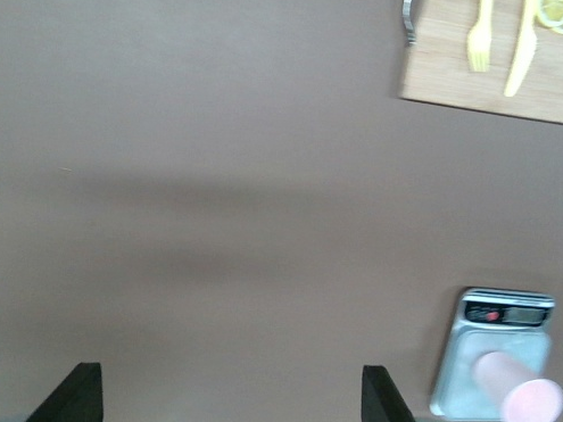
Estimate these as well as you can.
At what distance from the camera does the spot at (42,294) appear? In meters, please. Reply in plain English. The distance from the camera to the spot at (42,294) is 0.530 m.
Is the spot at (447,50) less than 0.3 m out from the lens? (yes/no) no
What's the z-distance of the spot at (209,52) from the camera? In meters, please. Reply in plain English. Along the camera's viewing axis, the spot at (209,52) is 0.495 m out.
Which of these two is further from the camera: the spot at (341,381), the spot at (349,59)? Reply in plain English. Of the spot at (341,381) and the spot at (349,59), the more remote from the camera is the spot at (341,381).
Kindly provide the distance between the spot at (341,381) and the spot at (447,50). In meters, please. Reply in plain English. The spot at (341,381) and the spot at (447,50) are 0.474 m apart.
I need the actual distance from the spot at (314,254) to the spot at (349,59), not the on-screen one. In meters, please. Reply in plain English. The estimated distance from the spot at (349,59) to the spot at (314,254) is 0.248 m.
